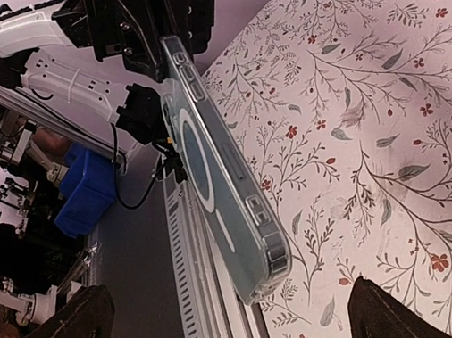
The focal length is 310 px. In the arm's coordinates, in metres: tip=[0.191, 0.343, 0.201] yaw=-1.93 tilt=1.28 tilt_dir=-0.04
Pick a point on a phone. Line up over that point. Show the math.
Phone: pixel (245, 226)
Where the gripper would land: (400, 313)
Error right in the image ≈ 0.010 m (measured in the arm's xy plane; from this camera angle, the point appears left of the landing spot)
Error up in the image ≈ 0.025 m
Image right, in the arm's axes = (cos(yaw), sin(yaw)) = (cos(-1.93), sin(-1.93)) = (-0.352, -0.936)
Image up, in the arm's axes = (-sin(yaw), cos(yaw)) = (0.936, -0.352)
Move = error right × image right + error up × image up = 0.010 × (-0.352, -0.936) + 0.025 × (0.936, -0.352) = (0.020, -0.018) m
Goal = tip + move = (0.191, 0.343) + (0.020, -0.018) = (0.211, 0.325) m
Distance to move = √(0.020² + (-0.018)²) = 0.027 m
Lined up before the move (within 0.02 m)? 0.027 ≥ 0.02, so no
